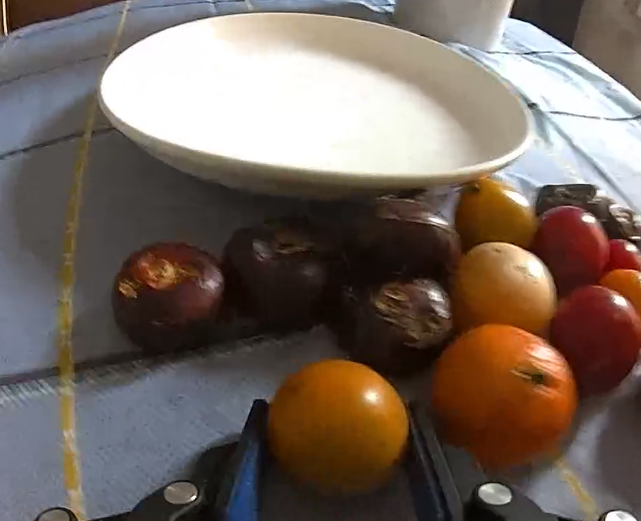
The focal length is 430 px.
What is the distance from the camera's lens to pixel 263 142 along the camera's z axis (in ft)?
0.717

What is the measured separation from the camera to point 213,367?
13.6 centimetres

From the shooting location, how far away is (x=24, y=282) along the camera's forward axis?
0.495 feet

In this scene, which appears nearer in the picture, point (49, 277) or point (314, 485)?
point (314, 485)

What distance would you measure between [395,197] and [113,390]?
11.7 centimetres

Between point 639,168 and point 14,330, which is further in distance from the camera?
point 639,168

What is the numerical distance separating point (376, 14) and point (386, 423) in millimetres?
519

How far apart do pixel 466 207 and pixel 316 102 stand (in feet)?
0.444

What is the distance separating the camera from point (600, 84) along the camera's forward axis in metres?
0.431

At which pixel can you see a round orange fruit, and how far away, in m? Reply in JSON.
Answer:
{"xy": [337, 425], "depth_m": 0.092}

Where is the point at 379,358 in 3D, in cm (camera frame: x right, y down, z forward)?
(1.9, 3.1, 13.2)

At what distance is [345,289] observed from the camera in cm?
14.5

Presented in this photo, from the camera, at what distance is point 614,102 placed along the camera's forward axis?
40.1 centimetres

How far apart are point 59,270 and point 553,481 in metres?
0.206

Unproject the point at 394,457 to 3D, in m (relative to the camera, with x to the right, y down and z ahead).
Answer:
(0.018, 0.047, 0.094)

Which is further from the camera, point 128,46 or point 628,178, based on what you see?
point 128,46

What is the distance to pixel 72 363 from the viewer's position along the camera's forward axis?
5.10 inches

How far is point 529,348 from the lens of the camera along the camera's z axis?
0.349 feet
